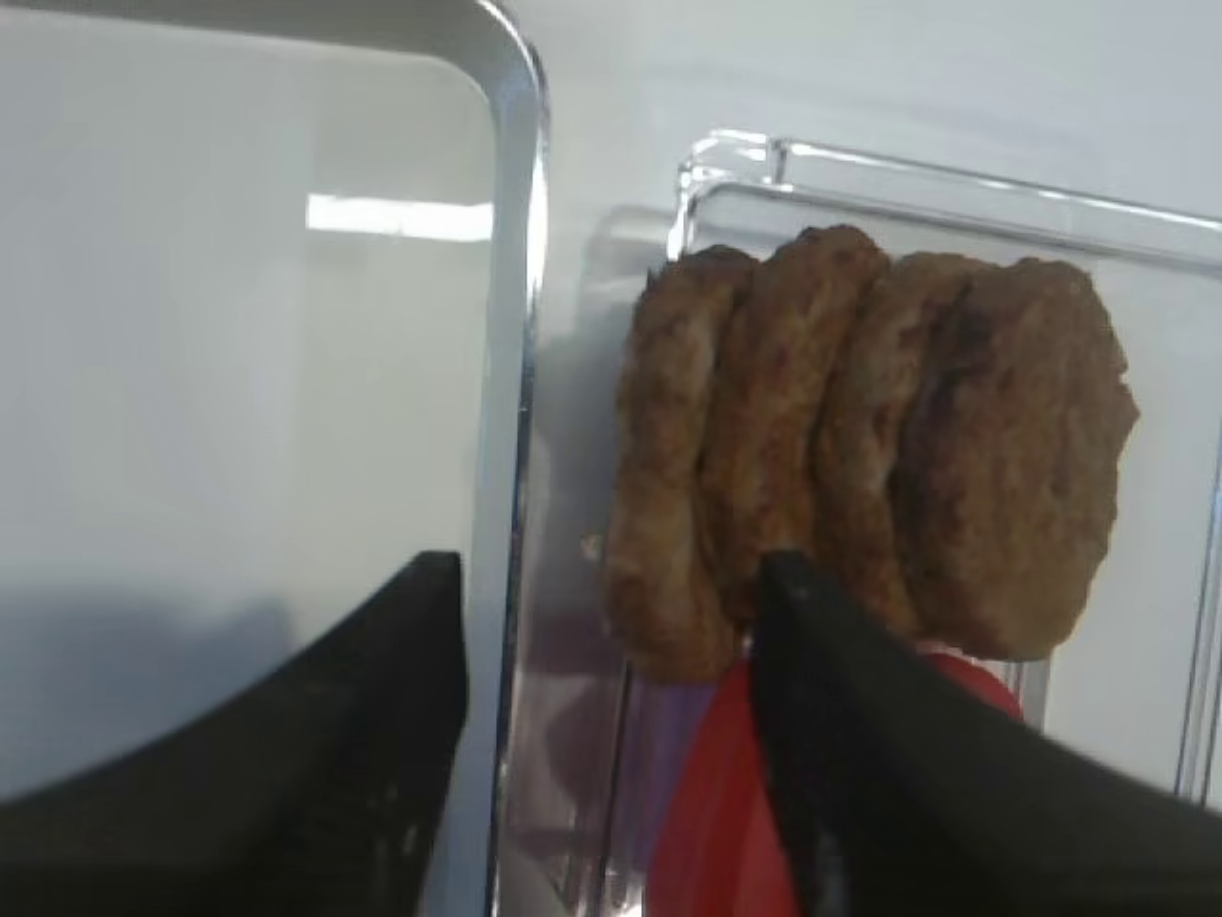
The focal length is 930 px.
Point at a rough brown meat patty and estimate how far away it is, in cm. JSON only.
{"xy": [673, 629], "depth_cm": 16.1}
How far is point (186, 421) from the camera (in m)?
0.215
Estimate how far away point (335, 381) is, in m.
0.221
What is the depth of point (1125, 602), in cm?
25.9
